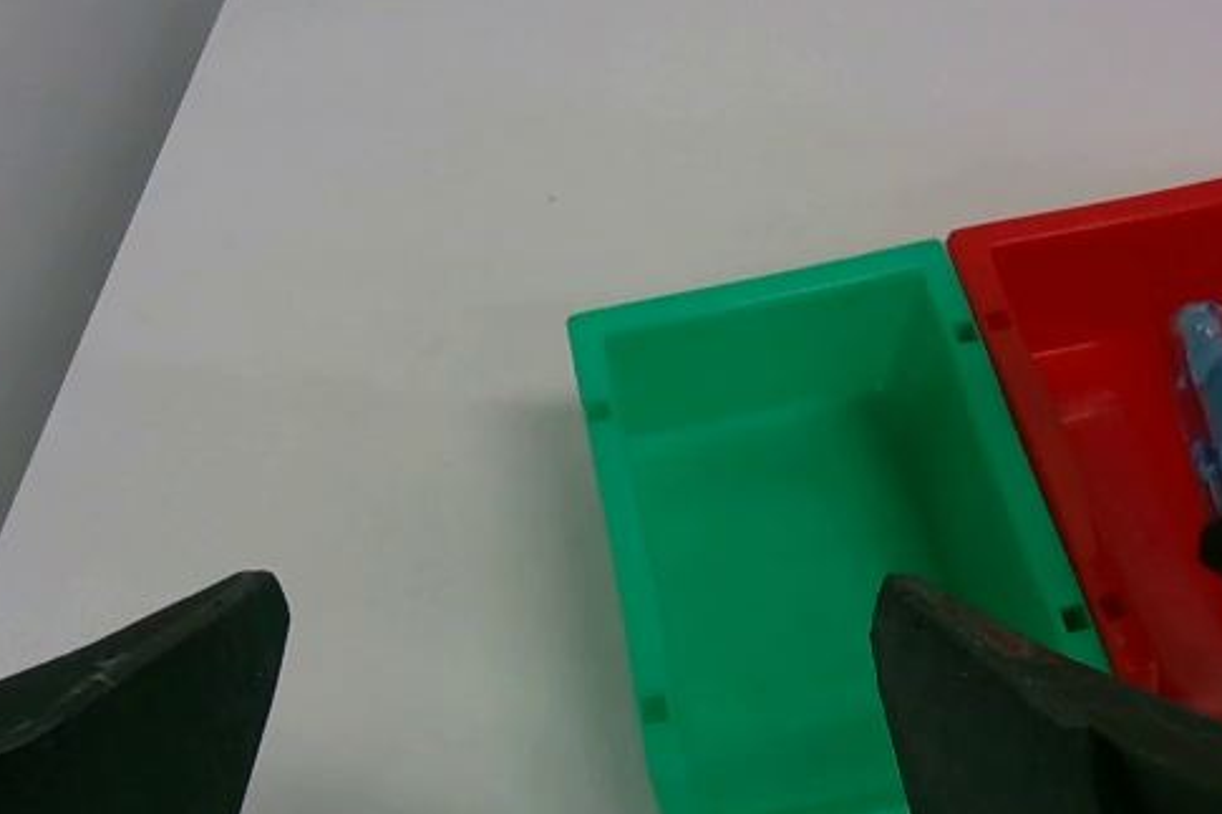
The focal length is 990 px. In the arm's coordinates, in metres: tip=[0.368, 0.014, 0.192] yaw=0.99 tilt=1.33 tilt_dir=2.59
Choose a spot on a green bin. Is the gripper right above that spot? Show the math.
Green bin: pixel (782, 598)
Going straight down, the gripper lands at: (639, 741)
Gap right in the picture: about 0.044 m
Gap up in the picture: about 0.062 m
Picture right, in the arm's axes = (cos(yaw), sin(yaw)) = (cos(0.99), sin(0.99)) = (0.549, 0.836)
Picture up, in the arm's axes = (-sin(yaw), cos(yaw)) = (-0.836, 0.549)
Move = gap right * picture right + gap up * picture up = 0.044 * (0.549, 0.836) + 0.062 * (-0.836, 0.549) = (-0.028, 0.071) m
Goal = tip + move = (0.368, 0.014) + (-0.028, 0.071) = (0.340, 0.085) m
Length of the move = sqrt((-0.028)^2 + 0.071^2) = 0.076 m
Lined up (within 0.02 m)? 0.076 >= 0.02, so no
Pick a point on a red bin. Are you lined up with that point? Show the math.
Red bin: pixel (1084, 369)
Going straight down, the gripper lands at: (639, 741)
Gap right in the picture: about 0.160 m
Gap up in the picture: about 0.143 m
Picture right, in the arm's axes = (cos(yaw), sin(yaw)) = (cos(0.99), sin(0.99)) = (0.549, 0.836)
Picture up, in the arm's axes = (-sin(yaw), cos(yaw)) = (-0.836, 0.549)
Move = gap right * picture right + gap up * picture up = 0.160 * (0.549, 0.836) + 0.143 * (-0.836, 0.549) = (-0.032, 0.212) m
Goal = tip + move = (0.368, 0.014) + (-0.032, 0.212) = (0.336, 0.226) m
Length of the move = sqrt((-0.032)^2 + 0.212^2) = 0.214 m
Lined up (within 0.02 m)? 0.214 >= 0.02, so no
